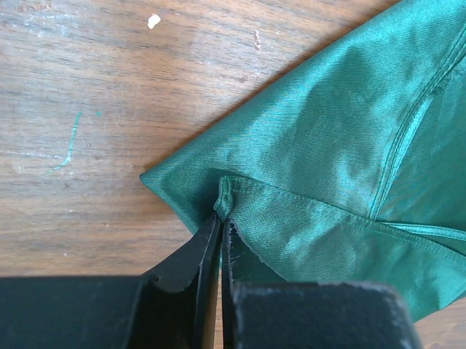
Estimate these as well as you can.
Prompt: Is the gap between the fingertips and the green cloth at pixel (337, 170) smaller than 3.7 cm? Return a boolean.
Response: false

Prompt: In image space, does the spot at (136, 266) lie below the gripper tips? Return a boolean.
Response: true

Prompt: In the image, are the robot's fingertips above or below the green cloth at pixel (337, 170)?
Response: below

